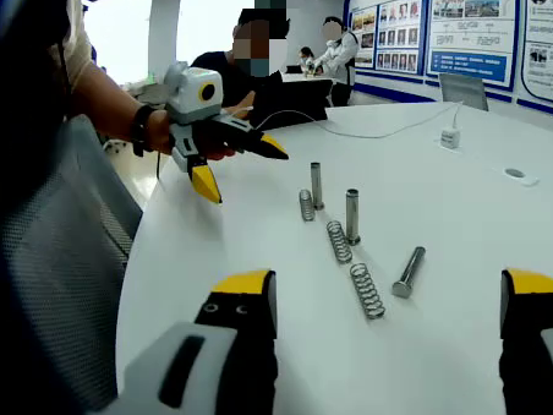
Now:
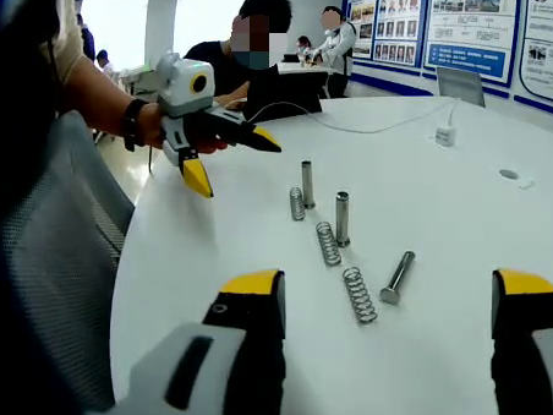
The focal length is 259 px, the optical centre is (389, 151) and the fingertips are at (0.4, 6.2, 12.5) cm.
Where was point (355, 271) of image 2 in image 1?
[362, 267]
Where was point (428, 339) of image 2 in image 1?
[438, 334]
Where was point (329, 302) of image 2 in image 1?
[337, 299]
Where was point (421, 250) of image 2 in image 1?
[429, 245]
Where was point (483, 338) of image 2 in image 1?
[492, 337]
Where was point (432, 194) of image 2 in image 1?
[438, 193]
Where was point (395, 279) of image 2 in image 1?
[406, 274]
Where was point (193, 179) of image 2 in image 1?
[202, 185]
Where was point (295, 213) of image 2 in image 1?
[305, 214]
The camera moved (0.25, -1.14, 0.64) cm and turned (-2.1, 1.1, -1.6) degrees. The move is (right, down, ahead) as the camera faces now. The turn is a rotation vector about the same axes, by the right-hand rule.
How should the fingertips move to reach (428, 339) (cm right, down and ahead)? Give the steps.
In image 1: (438, 334)
Lens distortion: too large to triangulate
Estimated depth ≈ 15.3 cm
Right of the camera ≈ 2.9 cm
Down from the camera ≈ 13.9 cm
Offset = (right, down, depth) - fingertips = (2.9, 13.9, 15.3) - (0.4, 6.2, 12.5) = (2.5, 7.7, 2.8) cm
Would the fingertips close on that exact spot? no
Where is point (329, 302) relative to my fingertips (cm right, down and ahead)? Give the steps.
In image 1: (337, 299)
Lens distortion: too large to triangulate
Estimated depth ≈ 17.7 cm
Right of the camera ≈ -4.7 cm
Down from the camera ≈ 12.0 cm
Offset = (right, down, depth) - fingertips = (-4.7, 12.0, 17.7) - (0.4, 6.2, 12.5) = (-5.1, 5.8, 5.2) cm
Would the fingertips close on that exact spot? no
